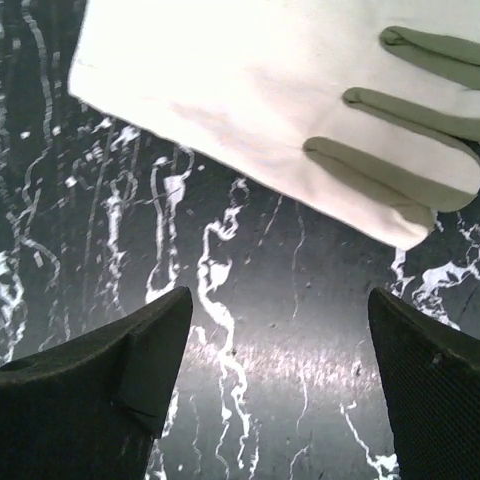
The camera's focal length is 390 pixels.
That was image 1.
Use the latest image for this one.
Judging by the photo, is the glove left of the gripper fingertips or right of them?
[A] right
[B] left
A
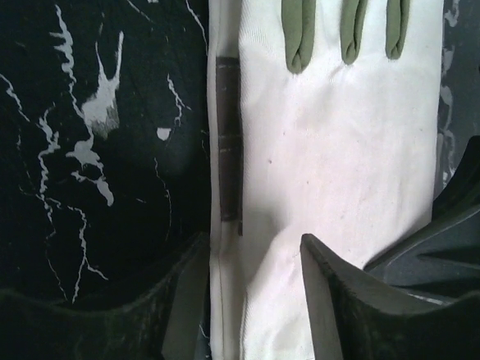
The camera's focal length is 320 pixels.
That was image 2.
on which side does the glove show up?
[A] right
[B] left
A
